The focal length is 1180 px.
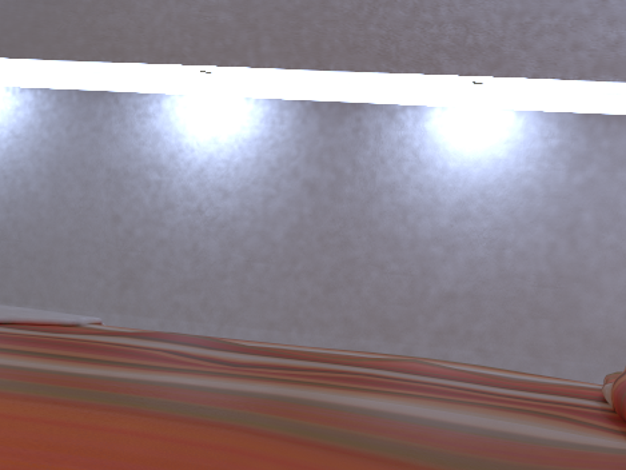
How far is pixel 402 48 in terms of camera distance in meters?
3.98

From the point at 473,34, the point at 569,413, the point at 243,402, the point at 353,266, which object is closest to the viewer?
the point at 243,402

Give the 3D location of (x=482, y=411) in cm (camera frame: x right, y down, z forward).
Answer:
(20, 21, 142)

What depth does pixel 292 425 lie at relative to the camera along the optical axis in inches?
47.5

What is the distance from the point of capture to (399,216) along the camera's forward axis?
4.16 metres

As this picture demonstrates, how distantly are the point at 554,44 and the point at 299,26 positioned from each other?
839 mm

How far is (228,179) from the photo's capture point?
4308mm

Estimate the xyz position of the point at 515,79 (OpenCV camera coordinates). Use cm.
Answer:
(65, -50, 391)

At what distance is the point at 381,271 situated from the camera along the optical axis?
4163 mm

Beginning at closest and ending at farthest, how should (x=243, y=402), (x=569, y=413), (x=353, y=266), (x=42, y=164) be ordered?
(x=243, y=402) < (x=569, y=413) < (x=353, y=266) < (x=42, y=164)

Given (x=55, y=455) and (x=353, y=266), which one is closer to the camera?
(x=55, y=455)

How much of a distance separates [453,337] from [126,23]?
159 centimetres

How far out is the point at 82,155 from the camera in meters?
4.44

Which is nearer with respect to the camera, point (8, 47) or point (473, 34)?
point (473, 34)

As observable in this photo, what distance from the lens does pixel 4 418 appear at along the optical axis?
3.91 feet

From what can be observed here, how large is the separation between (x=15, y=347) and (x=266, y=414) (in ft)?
2.05

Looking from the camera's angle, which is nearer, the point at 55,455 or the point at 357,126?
the point at 55,455

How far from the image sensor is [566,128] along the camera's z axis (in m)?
4.07

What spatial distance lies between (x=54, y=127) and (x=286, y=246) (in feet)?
3.35

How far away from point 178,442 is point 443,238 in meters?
3.04

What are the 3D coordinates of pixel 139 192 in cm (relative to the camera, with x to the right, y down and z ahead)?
(-65, -16, 438)

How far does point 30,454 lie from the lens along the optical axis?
114 cm

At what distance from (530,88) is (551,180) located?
32cm
